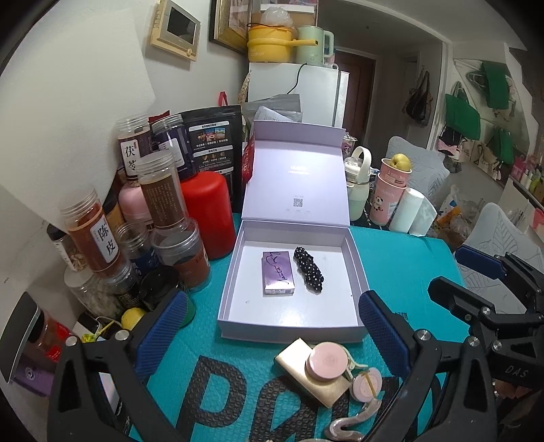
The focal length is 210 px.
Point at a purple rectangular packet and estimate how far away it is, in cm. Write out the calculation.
Position in the image: (278, 273)
Opposite edges: (262, 274), (292, 273)
Apparent size = sqrt((292 - 262)**2 + (274 - 273)**2) = 30 px
Actual size ~ 5.4 cm
Depth = focal length * actual size / apparent size = 210 * 5.4 / 30 = 37.8 cm
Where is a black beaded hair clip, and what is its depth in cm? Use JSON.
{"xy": [308, 269], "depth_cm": 36.7}
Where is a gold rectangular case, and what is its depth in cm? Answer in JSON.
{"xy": [311, 372], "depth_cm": 20.2}
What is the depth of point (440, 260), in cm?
41.0
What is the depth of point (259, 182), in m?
0.45
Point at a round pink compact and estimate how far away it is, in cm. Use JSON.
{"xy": [325, 361], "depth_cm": 20.6}
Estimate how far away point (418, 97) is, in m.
1.43
